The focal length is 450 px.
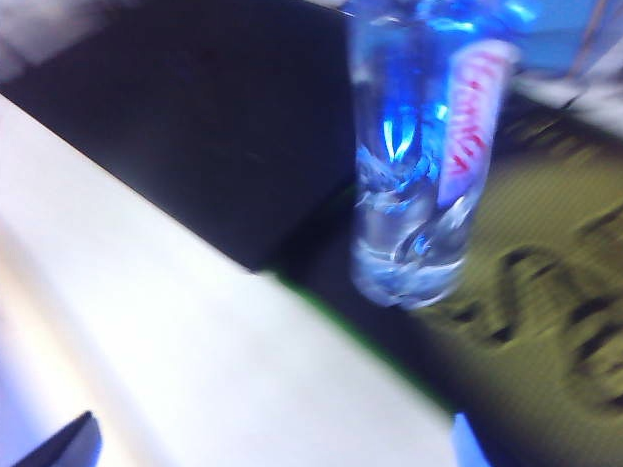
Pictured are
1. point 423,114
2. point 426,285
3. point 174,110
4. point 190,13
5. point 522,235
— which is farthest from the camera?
point 190,13

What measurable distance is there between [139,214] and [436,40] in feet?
1.013

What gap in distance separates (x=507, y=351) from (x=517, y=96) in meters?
0.212

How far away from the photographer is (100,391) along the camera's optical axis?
0.283 meters

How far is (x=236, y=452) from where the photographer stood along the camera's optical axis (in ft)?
0.845

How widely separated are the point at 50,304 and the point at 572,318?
335mm

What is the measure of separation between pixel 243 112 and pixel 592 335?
0.255 meters

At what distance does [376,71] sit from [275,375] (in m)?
0.199

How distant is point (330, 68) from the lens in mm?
350

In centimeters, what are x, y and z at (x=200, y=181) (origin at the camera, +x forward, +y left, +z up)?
(29.0, 7.0, 3.3)

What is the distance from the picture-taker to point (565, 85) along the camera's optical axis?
349mm

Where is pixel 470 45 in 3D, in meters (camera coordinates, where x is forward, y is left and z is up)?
(0.132, -0.046, 0.055)

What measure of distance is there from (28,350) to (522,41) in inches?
16.40

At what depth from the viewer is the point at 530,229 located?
0.883 feet

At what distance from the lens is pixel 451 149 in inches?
6.36

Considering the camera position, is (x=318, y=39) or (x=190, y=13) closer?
(x=318, y=39)

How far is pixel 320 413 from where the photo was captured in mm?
269

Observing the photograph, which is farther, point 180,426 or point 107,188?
point 107,188

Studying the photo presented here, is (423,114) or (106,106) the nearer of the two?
(423,114)

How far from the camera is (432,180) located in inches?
6.89

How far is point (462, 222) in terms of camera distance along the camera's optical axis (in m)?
0.199

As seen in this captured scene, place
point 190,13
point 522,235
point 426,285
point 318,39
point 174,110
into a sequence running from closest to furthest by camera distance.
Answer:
point 426,285
point 522,235
point 174,110
point 318,39
point 190,13

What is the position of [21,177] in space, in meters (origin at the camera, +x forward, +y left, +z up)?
(0.423, 0.266, 0.051)
